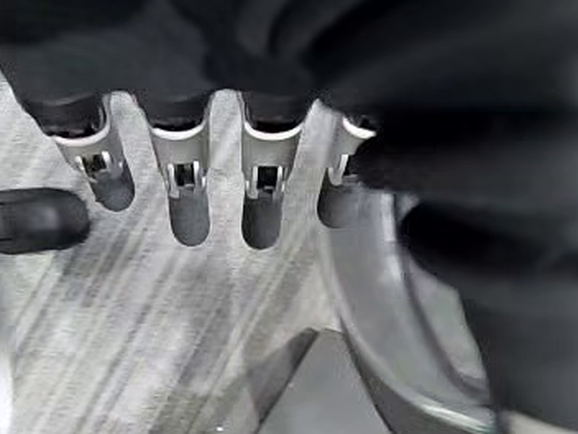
Query: Is point [202, 221] further back in the scene than point [100, 119]?
Result: yes
Query: Is point [215, 36] less than 40 mm out from the lens?
Result: no
Query: quick q: point [511, 280] farther from cam than point [199, 143]?
Result: no
Query: Based on this photo, what's the distance between point [86, 270] and point [199, 143]? A rough figure will do.
Result: The real-world distance between point [86, 270] and point [199, 143] is approximately 455 mm.
Query: Tell me if point [444, 102] is farther away than point [86, 270].
Result: no
Query: How far is point [202, 221] from point [100, 119]? A rough figure will do.
Result: Point [202, 221] and point [100, 119] are 60 mm apart.
